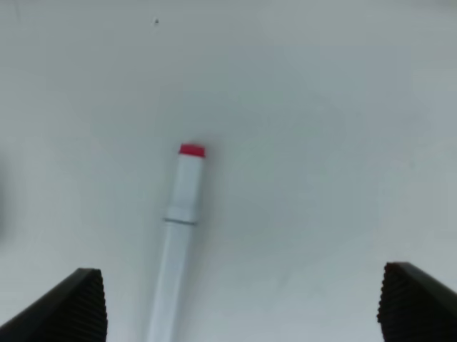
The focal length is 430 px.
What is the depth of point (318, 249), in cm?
21.4
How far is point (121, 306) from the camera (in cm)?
20.9
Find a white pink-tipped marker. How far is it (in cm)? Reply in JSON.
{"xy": [182, 227], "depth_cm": 19.7}
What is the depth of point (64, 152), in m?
0.209
